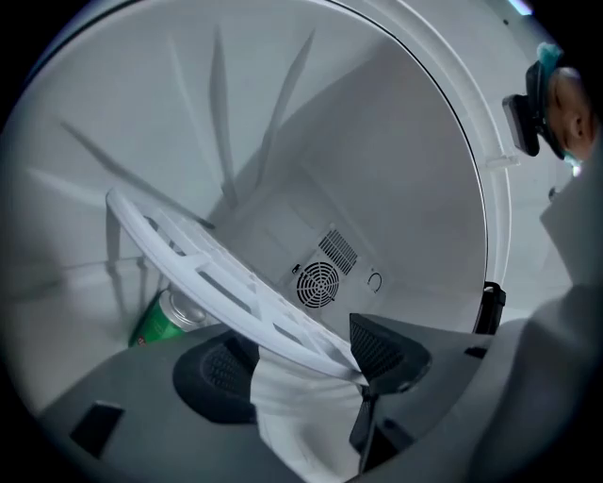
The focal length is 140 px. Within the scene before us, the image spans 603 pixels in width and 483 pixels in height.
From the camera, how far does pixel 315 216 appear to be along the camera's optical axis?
0.237 metres

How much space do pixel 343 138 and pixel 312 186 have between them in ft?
0.327

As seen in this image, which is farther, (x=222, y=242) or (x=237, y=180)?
(x=222, y=242)

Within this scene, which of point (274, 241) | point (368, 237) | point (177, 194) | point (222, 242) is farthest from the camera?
point (368, 237)

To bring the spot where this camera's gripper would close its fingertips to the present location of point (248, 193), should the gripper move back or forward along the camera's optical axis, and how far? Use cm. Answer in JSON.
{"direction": "forward", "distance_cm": 4.8}

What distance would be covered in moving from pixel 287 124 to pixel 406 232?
20.9 cm

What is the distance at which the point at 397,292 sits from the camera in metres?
0.282

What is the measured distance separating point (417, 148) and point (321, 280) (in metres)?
0.215

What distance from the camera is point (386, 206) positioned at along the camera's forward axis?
183mm

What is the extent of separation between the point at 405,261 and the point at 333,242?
146mm

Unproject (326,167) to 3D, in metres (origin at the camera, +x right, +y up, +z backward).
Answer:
(0.034, 0.116, -0.200)

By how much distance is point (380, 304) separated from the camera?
29.2 centimetres

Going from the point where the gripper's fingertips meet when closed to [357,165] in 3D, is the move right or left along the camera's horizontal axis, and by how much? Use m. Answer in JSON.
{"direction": "right", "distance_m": 0.061}

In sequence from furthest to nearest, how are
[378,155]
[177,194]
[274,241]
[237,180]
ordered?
[274,241] > [378,155] > [237,180] > [177,194]

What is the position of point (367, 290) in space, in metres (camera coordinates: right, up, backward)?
(0.138, -0.101, -0.287)

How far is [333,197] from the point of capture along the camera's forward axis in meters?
0.243

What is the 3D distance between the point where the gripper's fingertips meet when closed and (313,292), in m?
0.118

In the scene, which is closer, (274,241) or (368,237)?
(274,241)

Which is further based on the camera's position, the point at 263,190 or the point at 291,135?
the point at 263,190

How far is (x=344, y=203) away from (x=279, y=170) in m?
0.124

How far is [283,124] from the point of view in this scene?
0.082 m

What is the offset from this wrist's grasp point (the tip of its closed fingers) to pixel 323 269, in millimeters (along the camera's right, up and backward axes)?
(24, 11, -121)

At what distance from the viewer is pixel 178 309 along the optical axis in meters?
0.112

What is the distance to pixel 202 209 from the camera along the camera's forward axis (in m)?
0.093

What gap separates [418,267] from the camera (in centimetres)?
22.0

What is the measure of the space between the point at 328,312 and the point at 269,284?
0.124 m

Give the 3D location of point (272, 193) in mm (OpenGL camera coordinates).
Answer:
(-48, 77, -209)
